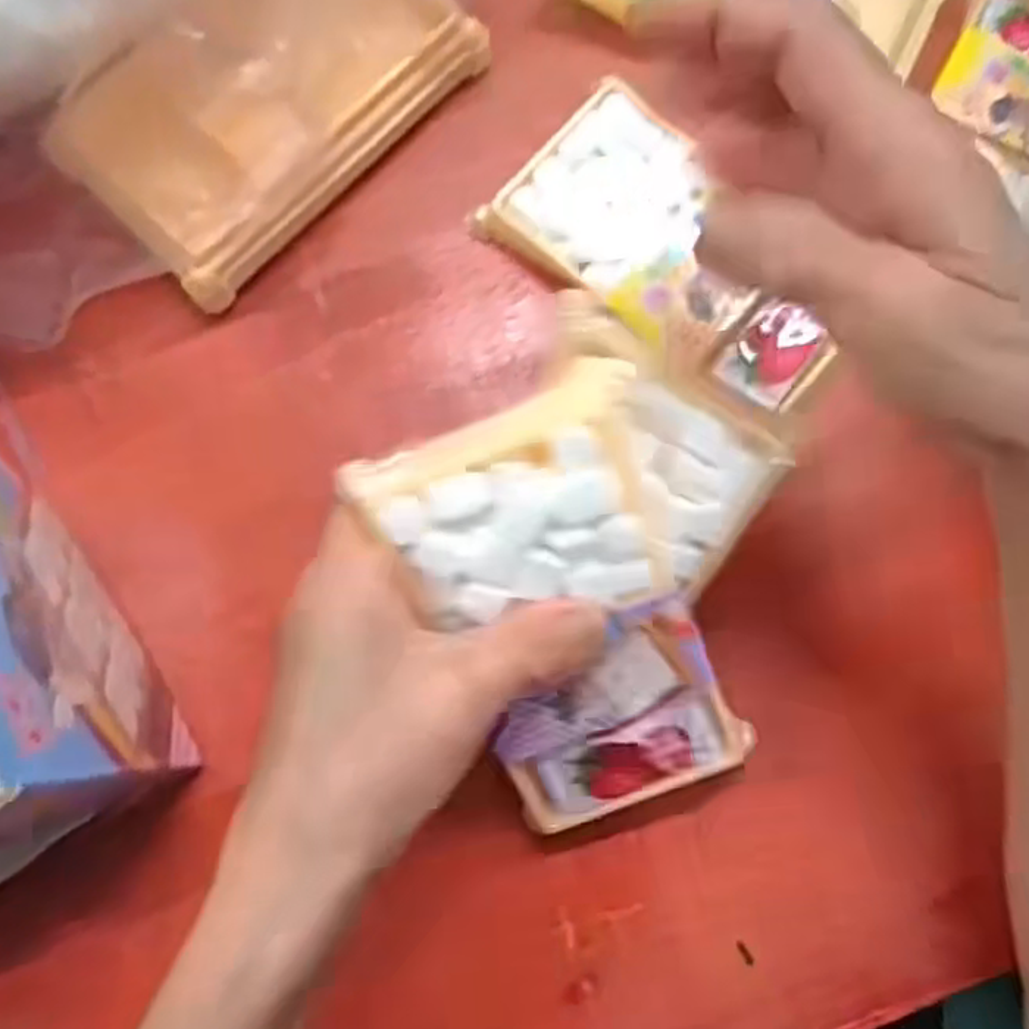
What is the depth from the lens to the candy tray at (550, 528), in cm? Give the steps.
Opposite edges: (549, 380), (732, 770)
Actual span across the line of sight ≈ 12.3 cm
Span in pixels = sqrt((732 - 549)^2 + (770 - 380)^2) = 431 px
Focal length ≈ 970 px
Distance = focal length * actual span / span in pixels = 970 * 12.3 / 431 = 27.7 cm
